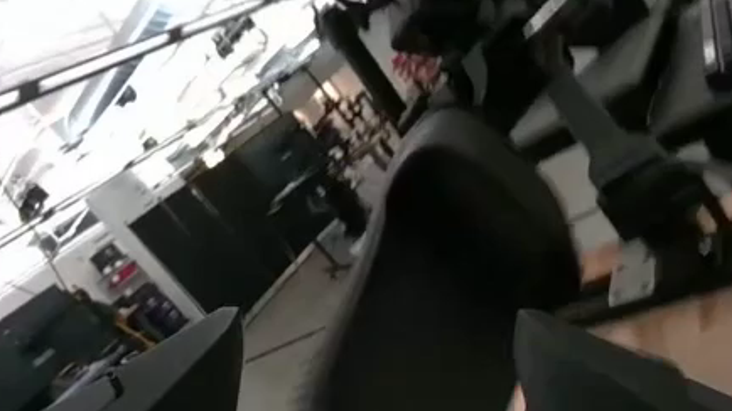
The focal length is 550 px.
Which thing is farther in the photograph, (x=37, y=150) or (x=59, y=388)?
(x=37, y=150)

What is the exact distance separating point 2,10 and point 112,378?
13.284ft

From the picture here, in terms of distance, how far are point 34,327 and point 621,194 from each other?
3.034 meters

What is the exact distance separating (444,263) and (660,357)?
1.222 feet

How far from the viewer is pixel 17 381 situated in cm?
256.4

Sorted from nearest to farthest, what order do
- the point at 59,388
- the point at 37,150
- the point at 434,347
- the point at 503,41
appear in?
the point at 434,347 < the point at 503,41 < the point at 59,388 < the point at 37,150

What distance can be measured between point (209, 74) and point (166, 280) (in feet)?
6.070

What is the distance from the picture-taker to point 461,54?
0.408 meters

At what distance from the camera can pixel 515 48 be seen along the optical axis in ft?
1.205

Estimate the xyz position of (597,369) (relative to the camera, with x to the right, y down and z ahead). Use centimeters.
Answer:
(3.3, 2.4, 7.9)

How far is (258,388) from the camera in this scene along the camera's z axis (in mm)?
3688

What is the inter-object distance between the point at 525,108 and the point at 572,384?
32.2 cm

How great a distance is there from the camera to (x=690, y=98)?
79.6cm

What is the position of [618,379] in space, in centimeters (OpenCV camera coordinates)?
(3.4, 2.4, 7.5)

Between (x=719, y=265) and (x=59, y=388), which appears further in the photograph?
(x=59, y=388)

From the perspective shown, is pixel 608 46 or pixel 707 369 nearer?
pixel 707 369

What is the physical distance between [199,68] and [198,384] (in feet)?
16.731

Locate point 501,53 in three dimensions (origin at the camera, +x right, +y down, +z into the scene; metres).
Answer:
(0.088, -0.099, 0.368)

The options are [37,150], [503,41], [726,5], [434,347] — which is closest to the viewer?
[434,347]

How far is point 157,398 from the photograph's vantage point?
0.065m

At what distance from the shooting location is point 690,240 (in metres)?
0.573

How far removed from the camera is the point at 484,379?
0.258 meters

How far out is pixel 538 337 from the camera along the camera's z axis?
9.5 centimetres
